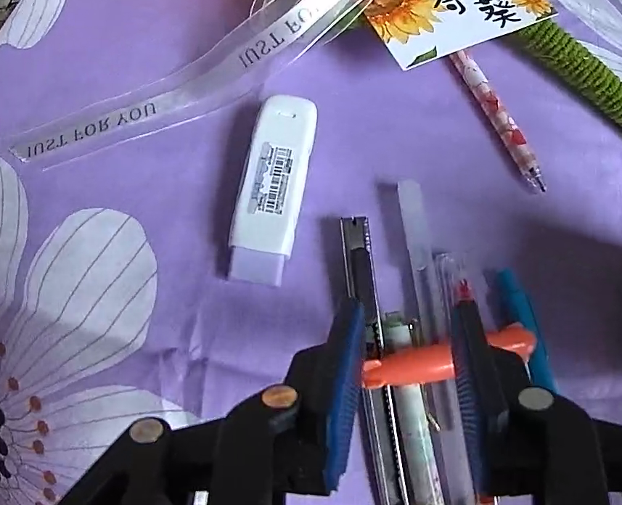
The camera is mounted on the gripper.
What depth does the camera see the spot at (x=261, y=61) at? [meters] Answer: about 0.177 m
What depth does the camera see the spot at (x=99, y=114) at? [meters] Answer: about 0.189 m
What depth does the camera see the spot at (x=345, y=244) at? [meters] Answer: about 0.171 m
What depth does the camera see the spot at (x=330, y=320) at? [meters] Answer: about 0.169 m
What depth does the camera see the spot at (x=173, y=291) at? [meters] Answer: about 0.167 m
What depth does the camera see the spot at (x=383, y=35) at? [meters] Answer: about 0.180 m
